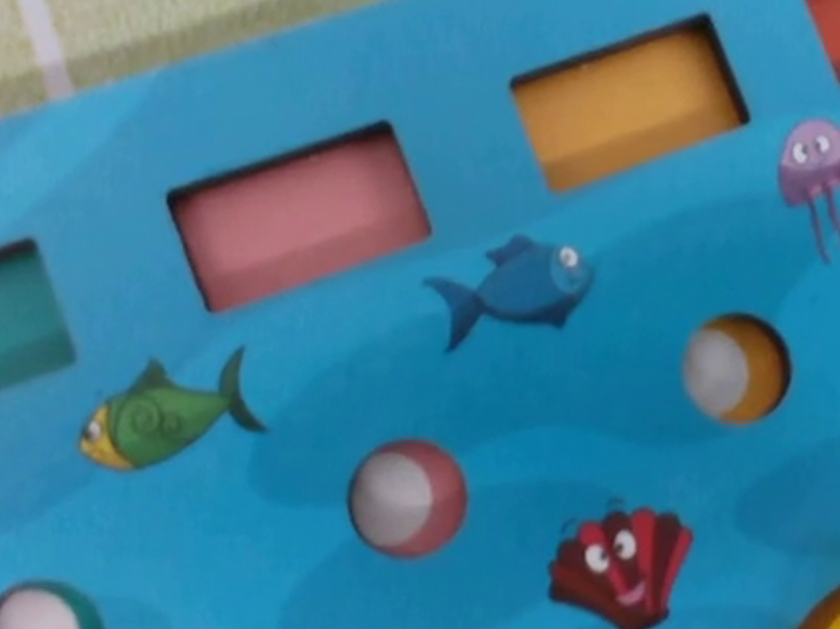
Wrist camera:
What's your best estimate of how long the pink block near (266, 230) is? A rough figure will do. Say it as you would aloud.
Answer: one inch
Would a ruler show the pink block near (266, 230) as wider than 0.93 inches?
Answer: no
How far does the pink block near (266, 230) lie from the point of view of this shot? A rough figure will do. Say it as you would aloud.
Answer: five inches
